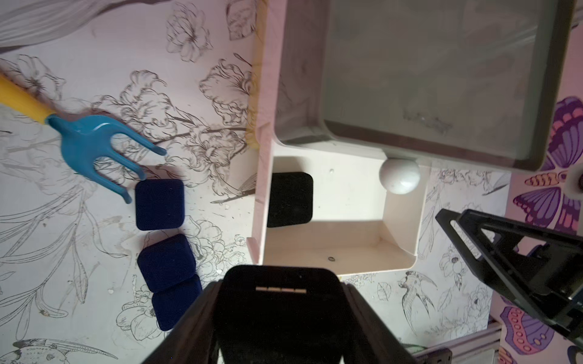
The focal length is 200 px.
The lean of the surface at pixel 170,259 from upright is 82°.
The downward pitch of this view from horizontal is 68°.
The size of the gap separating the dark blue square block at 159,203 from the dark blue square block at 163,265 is 1.7 centimetres.
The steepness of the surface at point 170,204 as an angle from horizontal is 5°.
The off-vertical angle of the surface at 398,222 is 9°.
